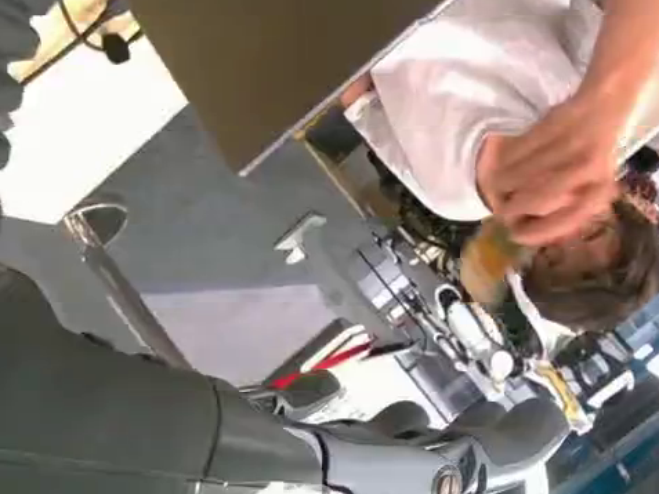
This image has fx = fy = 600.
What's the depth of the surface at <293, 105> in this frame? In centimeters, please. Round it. 33 centimeters
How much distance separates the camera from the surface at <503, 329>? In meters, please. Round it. 2.01 meters
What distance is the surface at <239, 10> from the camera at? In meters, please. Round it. 0.37 meters
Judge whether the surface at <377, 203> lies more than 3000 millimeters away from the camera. nope
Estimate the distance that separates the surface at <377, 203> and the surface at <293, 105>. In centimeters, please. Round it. 190 centimeters
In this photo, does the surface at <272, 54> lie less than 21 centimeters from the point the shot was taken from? nope
